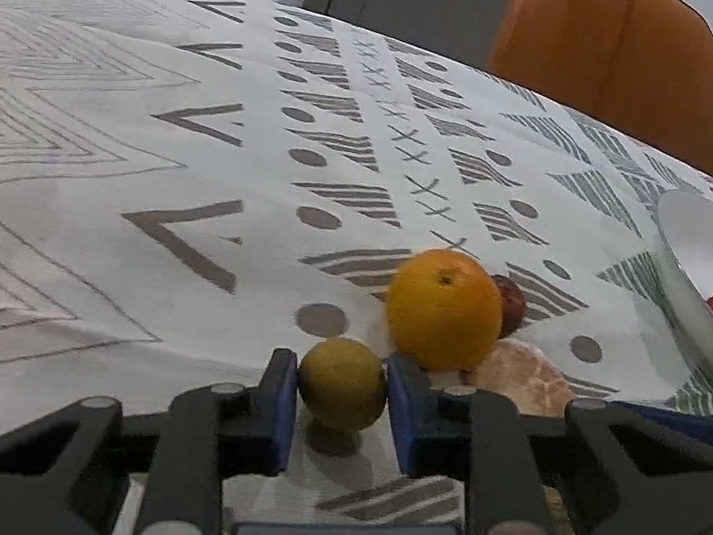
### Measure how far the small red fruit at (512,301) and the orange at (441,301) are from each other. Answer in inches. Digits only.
1.8

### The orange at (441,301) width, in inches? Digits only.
1.6

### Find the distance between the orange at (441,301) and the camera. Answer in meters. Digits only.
0.191

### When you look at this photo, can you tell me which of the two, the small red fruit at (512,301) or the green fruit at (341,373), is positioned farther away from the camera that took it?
small red fruit

